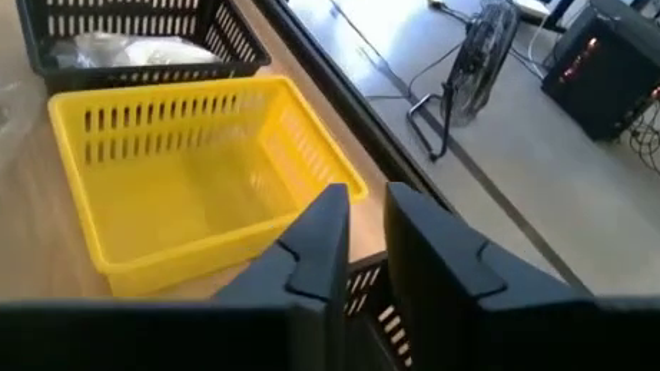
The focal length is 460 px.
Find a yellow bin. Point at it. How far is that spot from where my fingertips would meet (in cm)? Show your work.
Where the fingertips would meet: pixel (373, 197), depth: about 10.9 cm
Yellow bin: pixel (192, 168), depth: about 31.0 cm
Ahead = object depth - fingertip depth = 31.0 - 10.9 = 20.1 cm
Right of the fingertips: about -10.2 cm
Down from the fingertips: about 1.5 cm
Distance = sqrt(ahead^2 + right^2 + down^2) = sqrt(20.1^2 + (-10.2)^2 + 1.5^2) = 22.6 cm
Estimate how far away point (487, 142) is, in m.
2.060
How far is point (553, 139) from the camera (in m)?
2.290
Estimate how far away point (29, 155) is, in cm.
27.6
